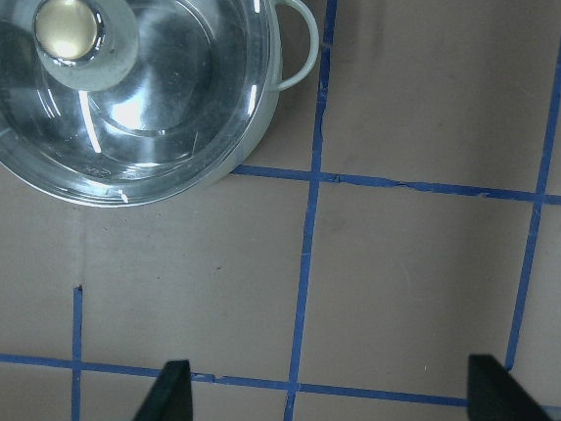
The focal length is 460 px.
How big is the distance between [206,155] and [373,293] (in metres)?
0.25

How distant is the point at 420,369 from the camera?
504mm

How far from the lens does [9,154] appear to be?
1.154 feet

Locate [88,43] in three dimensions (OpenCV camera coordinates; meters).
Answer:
(-0.116, -0.101, 0.277)

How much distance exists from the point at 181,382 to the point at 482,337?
1.466ft

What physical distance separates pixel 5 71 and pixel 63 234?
190 millimetres

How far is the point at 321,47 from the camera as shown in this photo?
1.485 feet

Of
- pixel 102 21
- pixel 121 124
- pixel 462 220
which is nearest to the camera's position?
pixel 102 21

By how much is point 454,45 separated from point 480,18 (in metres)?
0.04

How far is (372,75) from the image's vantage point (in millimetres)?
455

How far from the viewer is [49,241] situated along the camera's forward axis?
500 mm

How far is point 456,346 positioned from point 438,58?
0.31 m

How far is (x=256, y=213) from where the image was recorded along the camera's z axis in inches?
19.06

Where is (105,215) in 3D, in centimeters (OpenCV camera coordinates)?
(-18.7, 0.6, 49.2)

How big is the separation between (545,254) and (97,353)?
0.50 metres

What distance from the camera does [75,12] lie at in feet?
0.90

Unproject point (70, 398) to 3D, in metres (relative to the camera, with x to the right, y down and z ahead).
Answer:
(-0.241, 0.216, 0.530)

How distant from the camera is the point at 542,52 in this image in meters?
0.44

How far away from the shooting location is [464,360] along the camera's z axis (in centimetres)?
50.0

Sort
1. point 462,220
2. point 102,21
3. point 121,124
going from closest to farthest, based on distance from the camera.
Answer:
point 102,21 → point 121,124 → point 462,220

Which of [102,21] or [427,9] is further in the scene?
[427,9]

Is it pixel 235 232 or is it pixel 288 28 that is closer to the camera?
pixel 288 28

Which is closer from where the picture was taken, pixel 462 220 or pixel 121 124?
pixel 121 124
